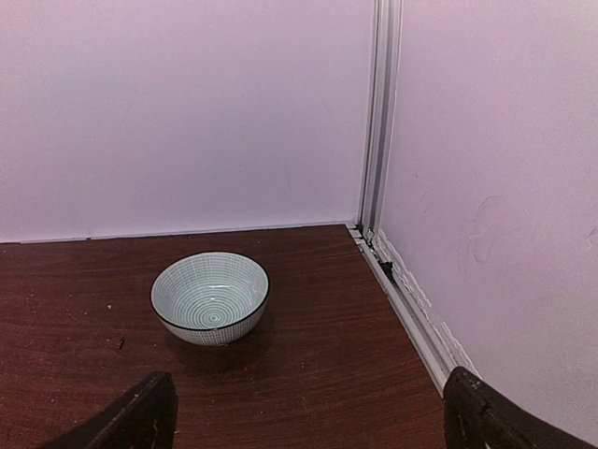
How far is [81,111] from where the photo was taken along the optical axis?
0.373 m

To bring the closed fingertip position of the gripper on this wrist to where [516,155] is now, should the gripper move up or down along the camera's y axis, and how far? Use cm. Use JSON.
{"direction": "up", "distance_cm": 11.2}

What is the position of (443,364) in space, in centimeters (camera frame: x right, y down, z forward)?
(15.1, 15.3, 29.7)

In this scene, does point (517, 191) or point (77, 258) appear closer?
point (517, 191)

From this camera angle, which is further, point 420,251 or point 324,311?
point 420,251

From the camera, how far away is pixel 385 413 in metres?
0.228

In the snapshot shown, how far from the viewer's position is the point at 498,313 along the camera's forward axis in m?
0.256

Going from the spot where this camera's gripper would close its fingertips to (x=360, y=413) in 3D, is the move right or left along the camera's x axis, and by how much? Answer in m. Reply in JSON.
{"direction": "right", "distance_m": 0.045}

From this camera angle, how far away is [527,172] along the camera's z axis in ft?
0.709

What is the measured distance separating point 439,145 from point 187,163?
34.5 cm

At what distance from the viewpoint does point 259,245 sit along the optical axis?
451 mm

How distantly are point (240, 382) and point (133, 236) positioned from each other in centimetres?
32.1

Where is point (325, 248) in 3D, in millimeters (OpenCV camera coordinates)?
(31, 36, 450)

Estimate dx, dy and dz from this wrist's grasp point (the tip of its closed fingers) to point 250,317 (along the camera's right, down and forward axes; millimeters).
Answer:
(-45, 23, 159)

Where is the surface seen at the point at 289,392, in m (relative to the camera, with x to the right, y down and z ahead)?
(-0.013, 0.146, 0.247)

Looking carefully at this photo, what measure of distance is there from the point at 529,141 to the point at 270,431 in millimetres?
314

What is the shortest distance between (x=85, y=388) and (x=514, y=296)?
1.320 feet

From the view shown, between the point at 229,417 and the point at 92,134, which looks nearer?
the point at 229,417

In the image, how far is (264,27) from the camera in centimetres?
37.4

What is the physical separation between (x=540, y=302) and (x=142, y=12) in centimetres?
56.3

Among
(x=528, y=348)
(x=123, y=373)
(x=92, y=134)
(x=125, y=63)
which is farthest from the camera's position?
(x=92, y=134)

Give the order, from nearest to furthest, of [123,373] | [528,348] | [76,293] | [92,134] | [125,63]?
1. [528,348]
2. [123,373]
3. [76,293]
4. [125,63]
5. [92,134]

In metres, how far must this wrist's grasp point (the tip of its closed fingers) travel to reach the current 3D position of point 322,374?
0.194

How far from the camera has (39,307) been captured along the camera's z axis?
0.294 meters

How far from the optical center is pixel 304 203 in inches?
19.76

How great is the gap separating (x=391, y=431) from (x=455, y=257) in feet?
0.644

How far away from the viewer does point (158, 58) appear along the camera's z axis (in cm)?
36.6
